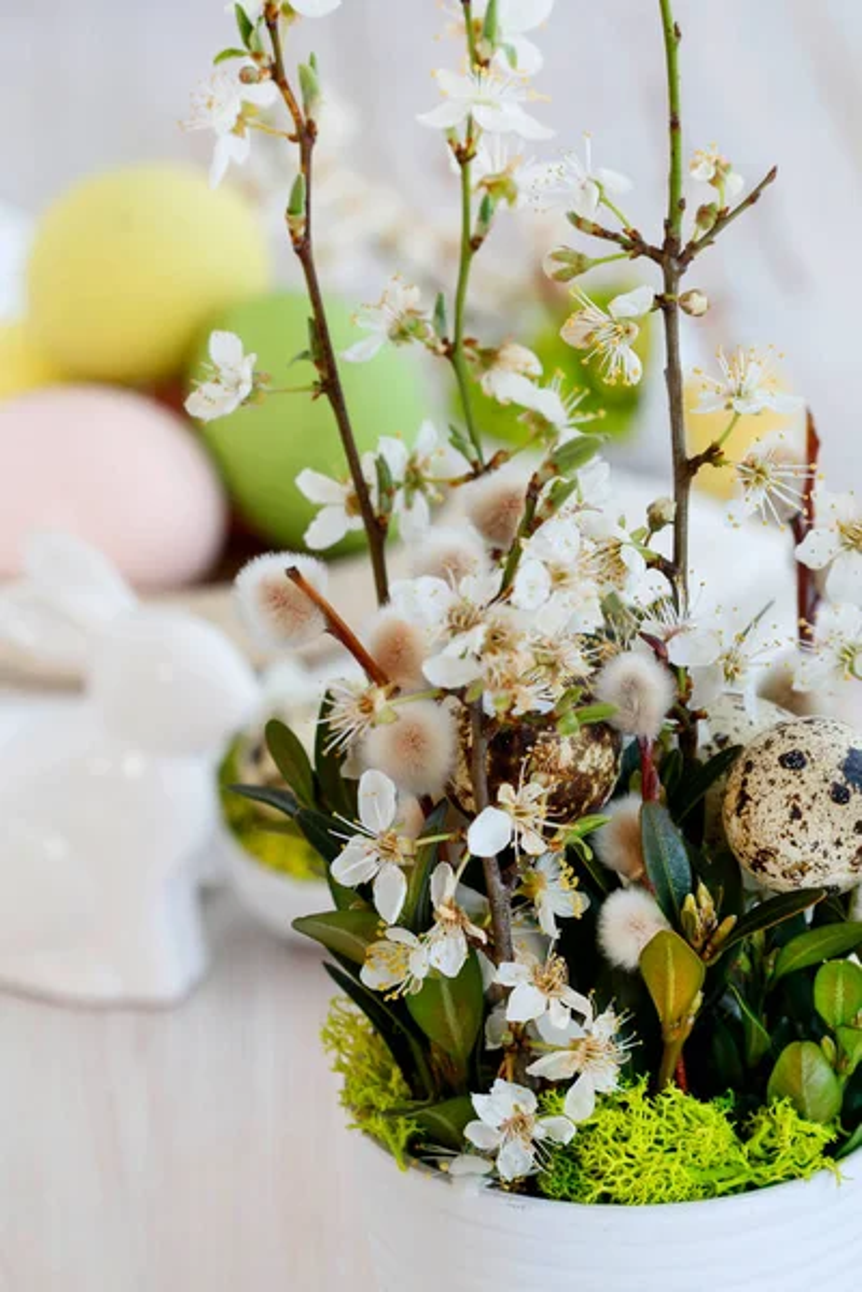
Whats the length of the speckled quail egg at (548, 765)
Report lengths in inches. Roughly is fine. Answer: 1 inch.
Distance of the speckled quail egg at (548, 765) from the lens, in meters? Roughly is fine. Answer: 0.45 meters.
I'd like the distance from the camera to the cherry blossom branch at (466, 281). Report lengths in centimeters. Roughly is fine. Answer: 46 centimeters.
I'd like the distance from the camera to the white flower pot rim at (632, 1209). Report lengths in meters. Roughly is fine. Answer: 0.46 meters.
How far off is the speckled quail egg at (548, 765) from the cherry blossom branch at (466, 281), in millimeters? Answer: 91 millimeters.
